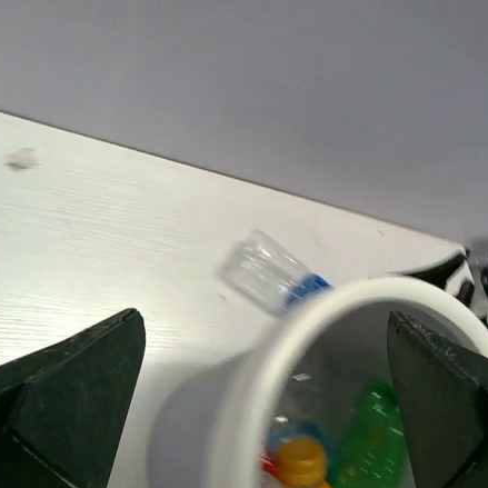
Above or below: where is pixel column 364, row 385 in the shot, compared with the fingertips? Below.
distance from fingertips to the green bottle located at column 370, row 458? Approximately 27.7 cm.
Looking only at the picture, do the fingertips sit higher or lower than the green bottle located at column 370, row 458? Higher.
